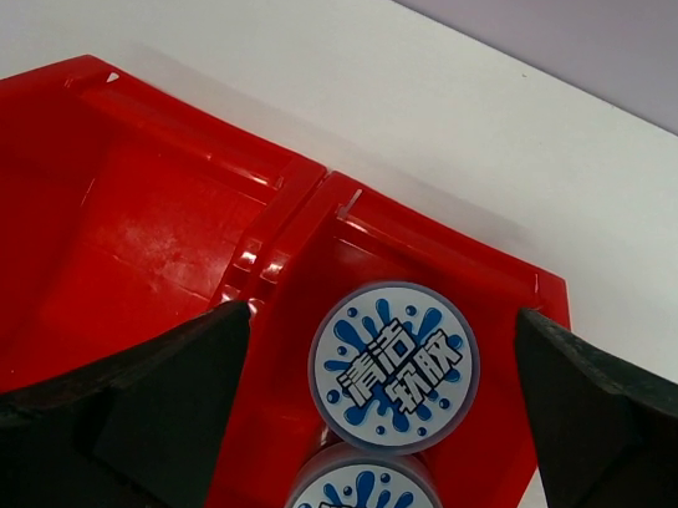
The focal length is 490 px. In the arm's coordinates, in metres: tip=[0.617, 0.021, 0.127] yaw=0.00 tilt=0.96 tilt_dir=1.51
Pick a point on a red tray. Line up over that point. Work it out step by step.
Red tray: pixel (151, 213)
Where the gripper would land: (374, 313)
Offset right in the picture ≈ -0.110 m
Offset up in the picture ≈ 0.047 m
Picture right, in the arm's axes = (cos(yaw), sin(yaw)) = (cos(0.00), sin(0.00)) = (1.000, 0.000)
Picture up, in the arm's axes = (-sin(yaw), cos(yaw)) = (0.000, 1.000)
Move = offset right · picture right + offset up · picture up = -0.110 · (1.000, 0.000) + 0.047 · (0.000, 1.000) = (-0.110, 0.047) m
Target = tip + move = (0.617, 0.021) + (-0.110, 0.047) = (0.507, 0.068) m
Length of the move = √((-0.110)² + 0.047²) = 0.120 m
Already lined up (within 0.02 m)? 0.120 ≥ 0.02, so no
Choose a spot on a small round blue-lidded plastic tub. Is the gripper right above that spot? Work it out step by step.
Small round blue-lidded plastic tub: pixel (357, 503)
Where the gripper would land: (374, 313)
Offset right in the picture ≈ -0.005 m
Offset up in the picture ≈ -0.069 m
Picture right, in the arm's axes = (cos(yaw), sin(yaw)) = (cos(0.00), sin(0.00)) = (1.000, 0.000)
Picture up, in the arm's axes = (-sin(yaw), cos(yaw)) = (0.000, 1.000)
Move = offset right · picture right + offset up · picture up = -0.005 · (1.000, 0.000) + (-0.069) · (0.000, 1.000) = (-0.005, -0.069) m
Target = tip + move = (0.617, 0.021) + (-0.005, -0.069) = (0.612, -0.048) m
Length of the move = √((-0.005)² + (-0.069)²) = 0.069 m
Lined up (within 0.02 m)? 0.069 ≥ 0.02, so no
